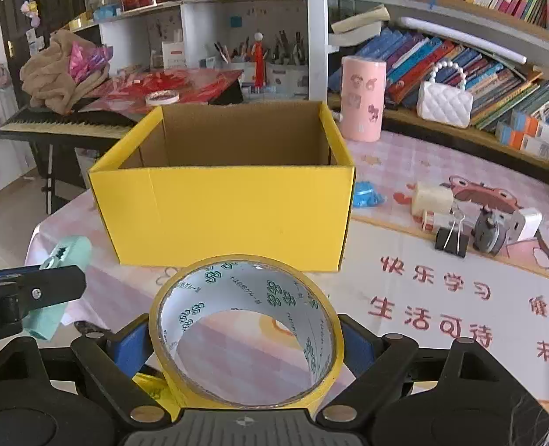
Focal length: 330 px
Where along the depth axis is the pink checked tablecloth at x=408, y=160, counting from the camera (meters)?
0.559 m.

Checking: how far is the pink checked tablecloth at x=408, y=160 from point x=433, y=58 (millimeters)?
292 mm.

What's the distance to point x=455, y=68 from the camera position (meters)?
0.582 m.

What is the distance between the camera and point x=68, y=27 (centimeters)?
98.9 cm.

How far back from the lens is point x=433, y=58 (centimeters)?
61.6 cm.

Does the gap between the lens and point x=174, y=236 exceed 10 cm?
Yep.

